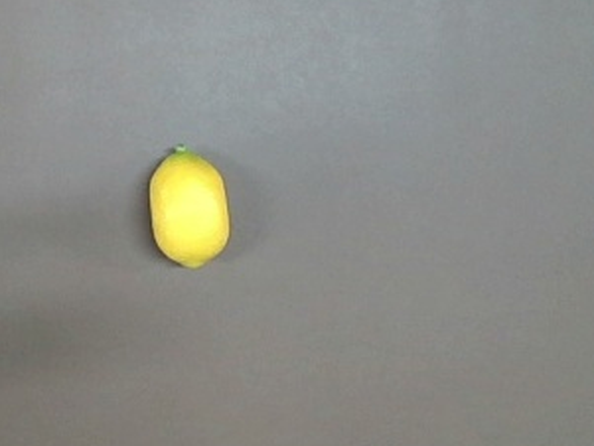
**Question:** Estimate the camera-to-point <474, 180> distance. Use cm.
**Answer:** 65.4 centimetres

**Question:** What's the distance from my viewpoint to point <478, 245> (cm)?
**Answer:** 66.2 centimetres

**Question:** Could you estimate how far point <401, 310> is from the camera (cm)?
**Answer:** 65.7 centimetres

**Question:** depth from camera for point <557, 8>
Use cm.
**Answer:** 64.7 centimetres

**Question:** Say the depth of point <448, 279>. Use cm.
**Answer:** 66.1 centimetres

